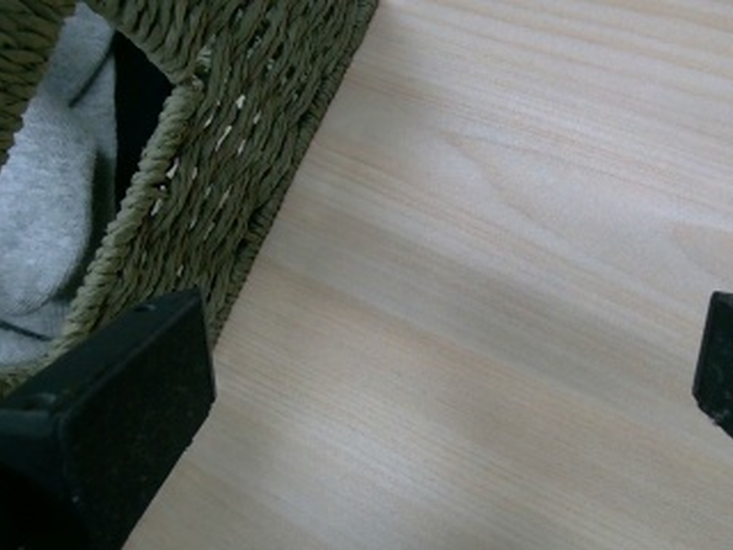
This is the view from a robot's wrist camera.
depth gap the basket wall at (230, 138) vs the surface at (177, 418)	75 mm
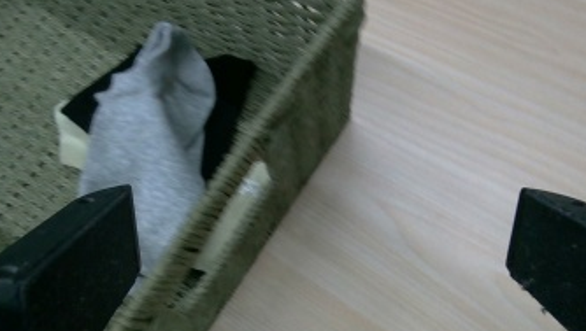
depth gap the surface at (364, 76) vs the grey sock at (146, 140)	68 mm
